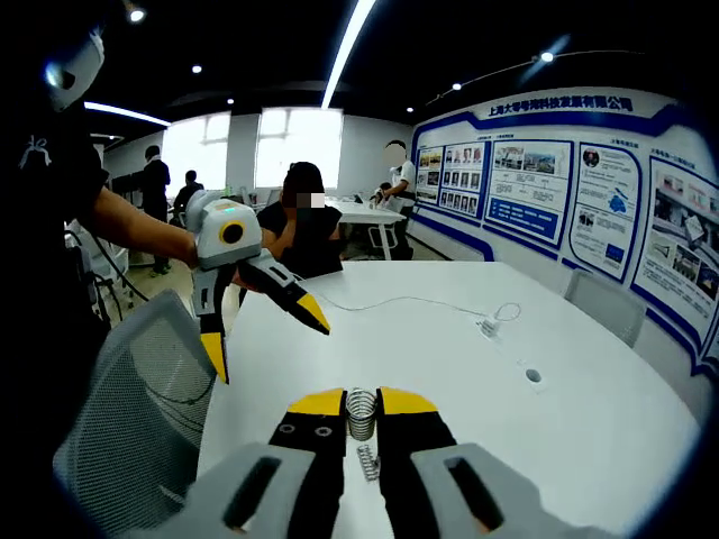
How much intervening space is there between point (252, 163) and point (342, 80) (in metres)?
2.325

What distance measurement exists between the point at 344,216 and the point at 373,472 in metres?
2.163

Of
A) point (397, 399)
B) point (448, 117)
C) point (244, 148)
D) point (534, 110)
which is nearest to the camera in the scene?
point (397, 399)

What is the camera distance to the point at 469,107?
2.548m

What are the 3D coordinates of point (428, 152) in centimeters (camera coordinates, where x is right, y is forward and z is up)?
(120.3, 383.6, 232.5)

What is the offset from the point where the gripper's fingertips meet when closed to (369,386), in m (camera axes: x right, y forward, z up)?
(0.005, 0.232, -0.116)

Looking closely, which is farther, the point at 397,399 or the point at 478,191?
the point at 478,191

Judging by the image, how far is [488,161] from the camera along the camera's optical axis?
244.6 cm

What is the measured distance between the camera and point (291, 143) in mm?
3935

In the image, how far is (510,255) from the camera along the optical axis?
2.292 m

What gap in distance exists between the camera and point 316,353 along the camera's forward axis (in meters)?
0.425

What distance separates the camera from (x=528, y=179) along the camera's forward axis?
6.182 ft

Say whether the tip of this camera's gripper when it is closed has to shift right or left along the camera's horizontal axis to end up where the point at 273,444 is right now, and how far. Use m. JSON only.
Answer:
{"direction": "left", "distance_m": 0.032}

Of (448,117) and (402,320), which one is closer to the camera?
(402,320)

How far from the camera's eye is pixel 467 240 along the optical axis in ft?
10.031

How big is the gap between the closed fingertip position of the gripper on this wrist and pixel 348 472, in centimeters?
19.7

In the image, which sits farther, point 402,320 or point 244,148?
point 244,148

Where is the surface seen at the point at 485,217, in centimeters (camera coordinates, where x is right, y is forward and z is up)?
(154.2, 264.1, 76.2)

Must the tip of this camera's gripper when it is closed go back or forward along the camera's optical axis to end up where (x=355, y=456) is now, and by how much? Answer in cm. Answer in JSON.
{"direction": "forward", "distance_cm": 11.2}

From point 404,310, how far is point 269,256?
1.354 ft

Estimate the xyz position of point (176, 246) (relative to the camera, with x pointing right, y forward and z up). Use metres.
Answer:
(-0.258, 0.252, 0.043)

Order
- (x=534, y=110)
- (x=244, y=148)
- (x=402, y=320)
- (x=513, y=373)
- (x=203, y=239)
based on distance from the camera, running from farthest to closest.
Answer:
(x=244, y=148) → (x=534, y=110) → (x=402, y=320) → (x=513, y=373) → (x=203, y=239)

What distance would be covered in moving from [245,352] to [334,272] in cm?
45.5

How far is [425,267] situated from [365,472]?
2.587ft

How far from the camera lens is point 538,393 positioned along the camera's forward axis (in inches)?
12.66

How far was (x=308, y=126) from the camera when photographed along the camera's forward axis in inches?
152.39

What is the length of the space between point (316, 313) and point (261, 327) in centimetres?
30.5
